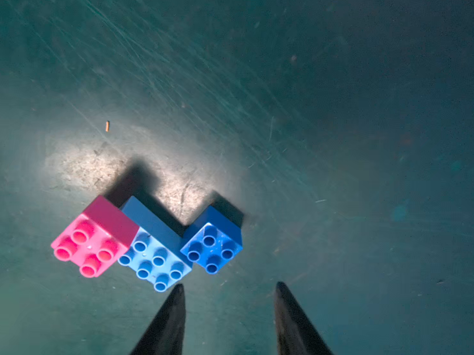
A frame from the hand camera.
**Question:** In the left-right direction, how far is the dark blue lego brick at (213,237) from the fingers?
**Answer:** left by 0.012 meters

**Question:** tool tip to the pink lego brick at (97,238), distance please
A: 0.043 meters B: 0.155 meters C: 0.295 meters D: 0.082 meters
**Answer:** D

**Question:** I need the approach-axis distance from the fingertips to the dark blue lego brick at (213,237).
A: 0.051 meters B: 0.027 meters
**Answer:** A

